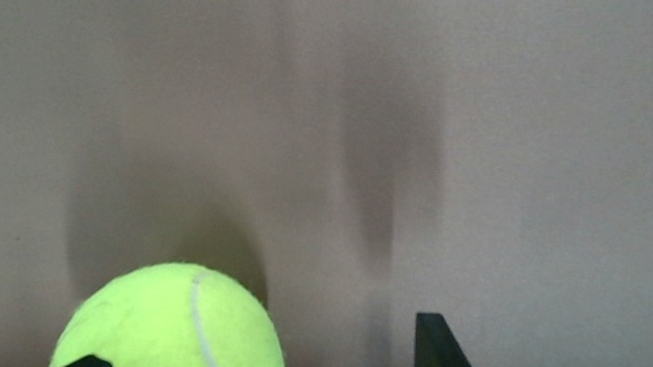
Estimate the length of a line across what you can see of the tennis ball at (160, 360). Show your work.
True size ≈ 6.0 cm
Endpoints: (52, 360), (282, 360)
Apparent size = 282 - 52 = 230 px
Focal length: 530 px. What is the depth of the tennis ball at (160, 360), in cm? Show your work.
Depth = focal length · true size / apparent size = 530 · 6.0 / 230 = 13.8 cm
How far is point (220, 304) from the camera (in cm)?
13.9
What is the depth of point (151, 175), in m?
0.165
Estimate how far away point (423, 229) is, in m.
0.163
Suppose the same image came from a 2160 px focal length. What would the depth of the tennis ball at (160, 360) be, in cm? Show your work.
Depth = focal length · true size / apparent size = 2160 · 6.0 / 230 = 56.3 cm
